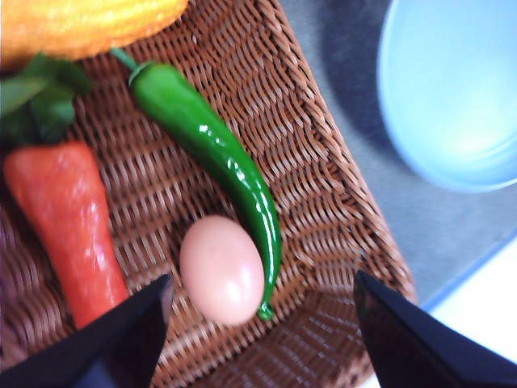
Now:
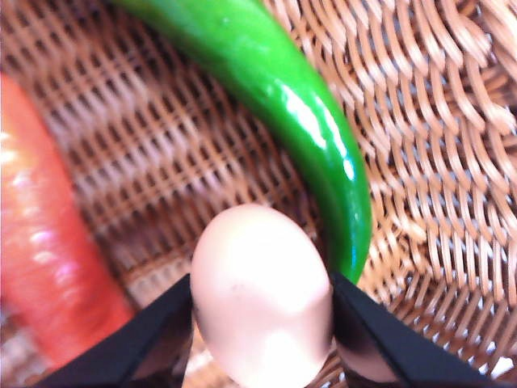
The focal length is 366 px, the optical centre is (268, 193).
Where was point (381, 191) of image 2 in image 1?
[286, 235]
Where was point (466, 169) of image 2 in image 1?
[327, 216]
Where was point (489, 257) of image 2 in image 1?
[346, 269]
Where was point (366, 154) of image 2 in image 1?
[277, 211]
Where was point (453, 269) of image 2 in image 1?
[330, 283]
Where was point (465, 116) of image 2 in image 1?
[323, 186]
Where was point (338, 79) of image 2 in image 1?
[261, 170]
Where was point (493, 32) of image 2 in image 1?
[328, 147]
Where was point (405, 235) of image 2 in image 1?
[302, 264]
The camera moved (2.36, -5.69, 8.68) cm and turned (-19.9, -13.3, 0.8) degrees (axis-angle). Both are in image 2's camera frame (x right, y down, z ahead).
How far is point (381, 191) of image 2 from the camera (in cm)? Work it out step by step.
Same point in image 1: (286, 235)
Lens distortion: small
Corrected for the turn = (286, 235) rotated by (19.9, 13.3, -0.8) degrees = (376, 104)
Disparity in y = 104 − 191 = -87 px
Pixels from centre = 104 − 193 = -89 px
Depth = (focal length × move down − pixels from centre × move ahead) ÷ disparity = (366 × (-5.69) − (-89) × 8.68) ÷ (-87) = (-2082.54 − (-772.52)) ÷ (-87) = -1310.02 ÷ (-87) = 15.1 cm
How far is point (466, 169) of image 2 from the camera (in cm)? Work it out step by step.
Same point in image 1: (327, 216)
Lens distortion: small
Corrected for the turn = (327, 216) rotated by (19.9, 13.3, -0.8) degrees = (424, 81)
Disparity in y = 81 − 169 = -88 px
Pixels from centre = 81 − 193 = -112 px
Depth = (focal length × move down − pixels from centre × move ahead) ÷ disparity = (366 × (-5.69) − (-112) × 8.68) ÷ (-88) = (-2082.54 − (-972.16)) ÷ (-88) = -1110.38 ÷ (-88) = 12.6 cm
